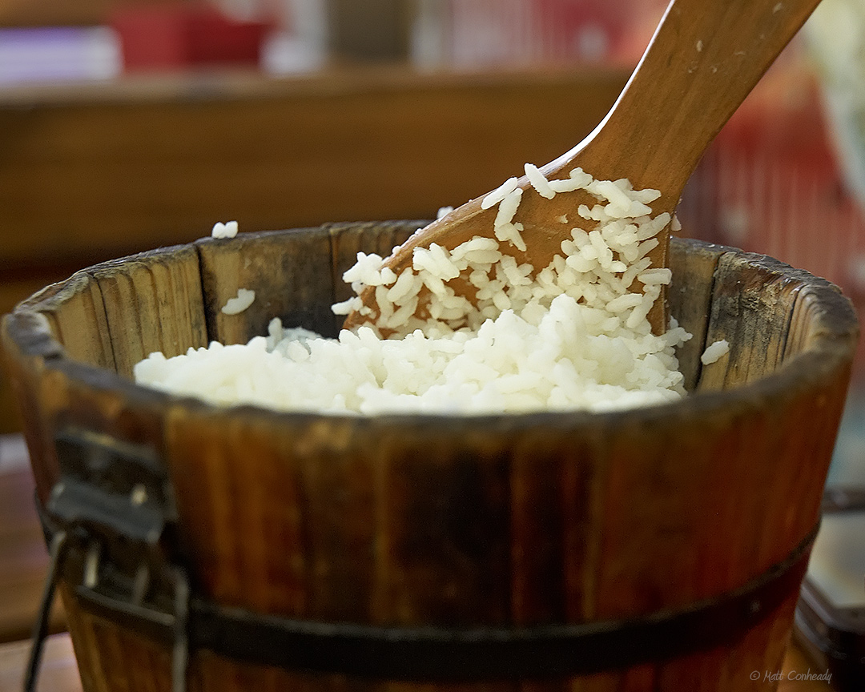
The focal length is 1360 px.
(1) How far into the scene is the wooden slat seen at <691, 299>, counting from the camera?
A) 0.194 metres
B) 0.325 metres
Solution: B) 0.325 metres
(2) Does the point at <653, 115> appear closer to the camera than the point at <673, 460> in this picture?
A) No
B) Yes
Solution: A) No
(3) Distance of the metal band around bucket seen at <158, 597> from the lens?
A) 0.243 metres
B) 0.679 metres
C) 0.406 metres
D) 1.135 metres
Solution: A) 0.243 metres
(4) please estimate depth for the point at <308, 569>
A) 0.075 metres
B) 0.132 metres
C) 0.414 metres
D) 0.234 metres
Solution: D) 0.234 metres
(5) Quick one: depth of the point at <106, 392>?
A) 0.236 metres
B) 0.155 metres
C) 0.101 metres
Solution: A) 0.236 metres
